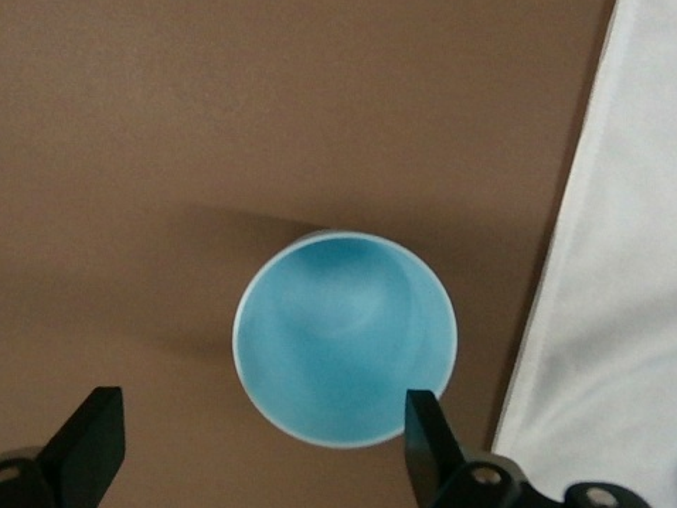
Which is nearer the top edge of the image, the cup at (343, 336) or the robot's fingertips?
The cup at (343, 336)
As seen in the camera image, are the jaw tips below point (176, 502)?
No
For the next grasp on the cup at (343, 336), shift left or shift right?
Right
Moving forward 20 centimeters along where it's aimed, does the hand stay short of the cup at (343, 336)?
No
